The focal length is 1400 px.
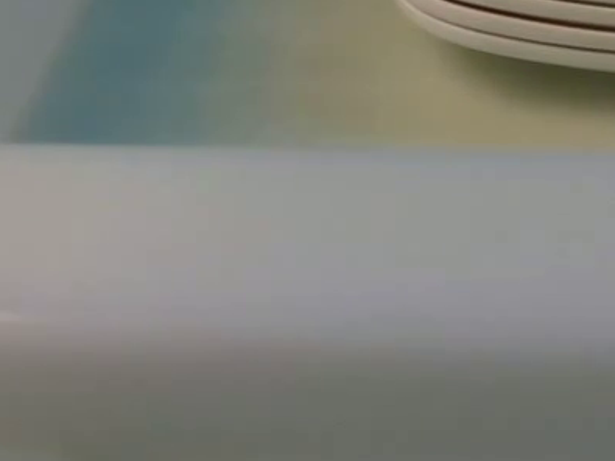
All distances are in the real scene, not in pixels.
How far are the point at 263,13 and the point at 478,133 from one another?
0.098m

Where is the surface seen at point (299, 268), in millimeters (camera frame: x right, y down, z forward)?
(-1, 4, 133)

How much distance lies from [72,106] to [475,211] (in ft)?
0.979

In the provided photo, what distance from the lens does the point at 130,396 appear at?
5.45 inches

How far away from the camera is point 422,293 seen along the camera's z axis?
0.423 ft

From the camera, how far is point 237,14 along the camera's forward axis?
0.458 m

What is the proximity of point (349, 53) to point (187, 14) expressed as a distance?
2.37 inches

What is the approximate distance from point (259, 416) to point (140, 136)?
0.902 ft

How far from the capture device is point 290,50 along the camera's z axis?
1.436 ft

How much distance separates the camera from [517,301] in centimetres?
12.7

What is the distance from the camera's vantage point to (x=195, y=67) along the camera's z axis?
1.417 feet

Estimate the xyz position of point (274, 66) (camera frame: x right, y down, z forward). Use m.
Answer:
(-0.010, -0.050, 0.431)

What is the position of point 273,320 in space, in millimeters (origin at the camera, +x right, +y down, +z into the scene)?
(-3, 8, 131)

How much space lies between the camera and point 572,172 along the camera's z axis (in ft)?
0.444

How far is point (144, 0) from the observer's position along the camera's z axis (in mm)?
469

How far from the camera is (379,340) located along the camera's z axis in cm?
12.9
